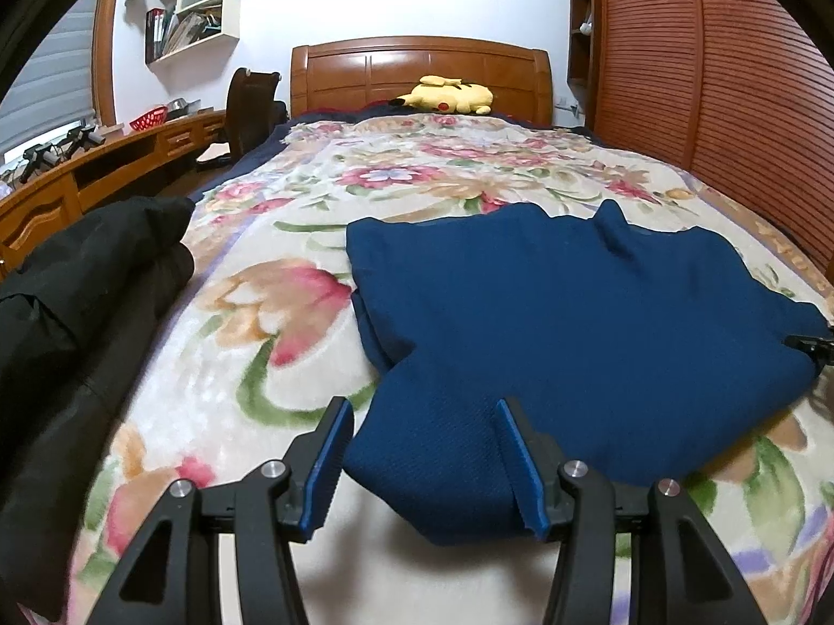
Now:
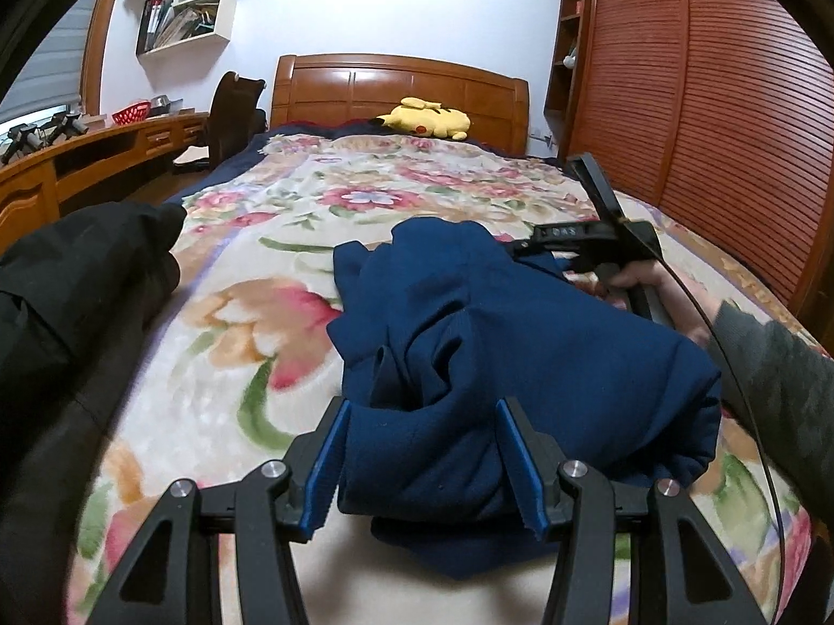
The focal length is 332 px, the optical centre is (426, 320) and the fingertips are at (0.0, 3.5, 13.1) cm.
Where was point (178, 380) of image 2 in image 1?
[185, 362]
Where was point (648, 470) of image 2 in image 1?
[679, 454]
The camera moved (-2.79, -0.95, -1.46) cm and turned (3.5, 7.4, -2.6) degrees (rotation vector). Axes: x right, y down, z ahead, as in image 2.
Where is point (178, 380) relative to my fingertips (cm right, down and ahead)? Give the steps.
Same point in image 1: (185, 362)
Lens distortion: large, but it mostly cancels out here
Corrected for the turn = (185, 362) rotated by (-3.5, -7.4, 2.6) degrees = (107, 375)
Disparity in x = 107 − 178 = -71 px
Pixels from centre = 107 − 426 = -319 px
Depth = (focal length × move right − pixels from centre × move ahead) / disparity = (332 × (-2.79) − (-319) × (-1.46)) / (-71) = (-926.28 − 465.74) / (-71) = -1392.02 / (-71) = 19.6 cm
Right of the camera ≈ -18.8 cm
Down from the camera ≈ 4.6 cm
Offset = (right, down, depth) − fingertips = (-18.8, 4.6, 19.6) − (0.0, 3.5, 13.1) = (-18.8, 1.1, 6.5) cm
Between the fingers? no
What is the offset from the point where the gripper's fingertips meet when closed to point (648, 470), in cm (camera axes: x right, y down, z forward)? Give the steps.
Same point in image 1: (679, 454)
Lens distortion: too large to triangulate
Depth ≈ 14.5 cm
Right of the camera ≈ 12.8 cm
Down from the camera ≈ 8.7 cm
Offset = (right, down, depth) − fingertips = (12.8, 8.7, 14.5) − (0.0, 3.5, 13.1) = (12.8, 5.2, 1.4) cm
Between the fingers? no
